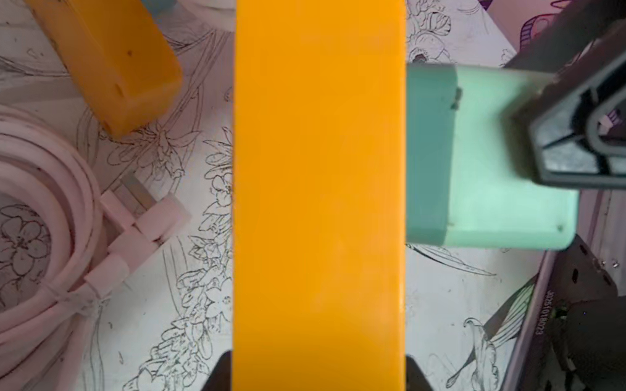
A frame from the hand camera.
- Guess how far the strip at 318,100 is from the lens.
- About 6.7 centimetres from the camera.
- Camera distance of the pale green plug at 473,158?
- The pale green plug at 473,158 sits about 8.8 centimetres away.
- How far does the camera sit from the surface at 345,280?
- 7.1 centimetres from the camera.
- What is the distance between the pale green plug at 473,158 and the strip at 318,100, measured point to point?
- 4.0 centimetres
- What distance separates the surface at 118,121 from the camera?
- It's roughly 20.4 centimetres from the lens.
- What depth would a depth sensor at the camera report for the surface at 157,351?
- I'd say 20.3 centimetres.
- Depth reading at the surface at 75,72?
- The surface at 75,72 sits about 20.8 centimetres away.
